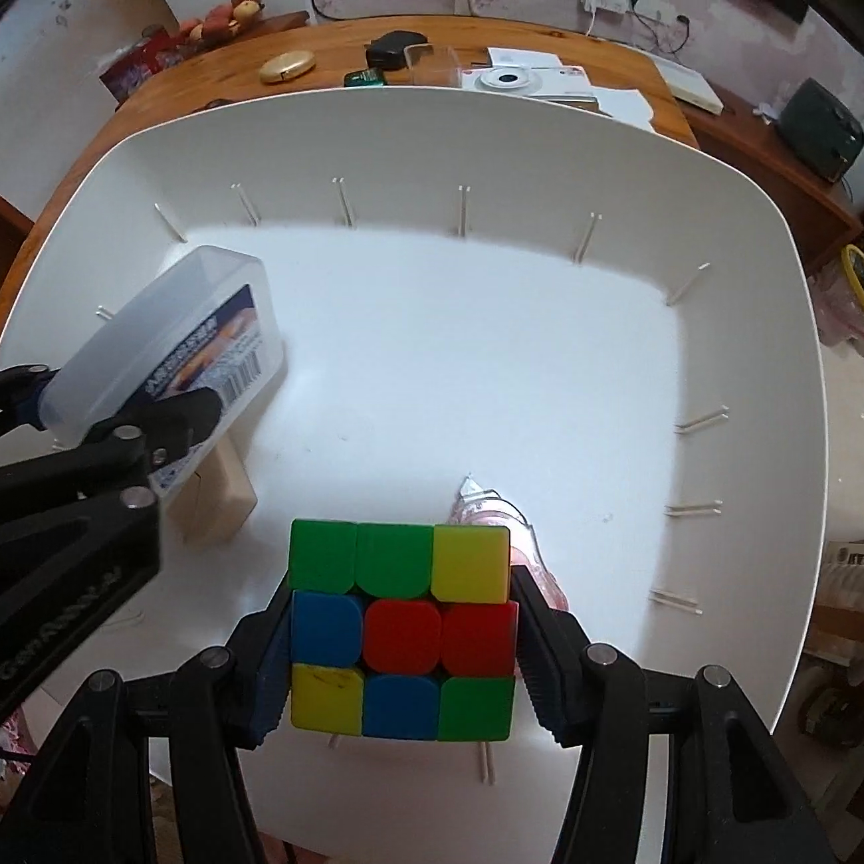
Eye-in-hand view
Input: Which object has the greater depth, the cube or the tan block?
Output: the tan block
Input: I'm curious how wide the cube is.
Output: 0.7 in
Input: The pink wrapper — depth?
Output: 5.8 in
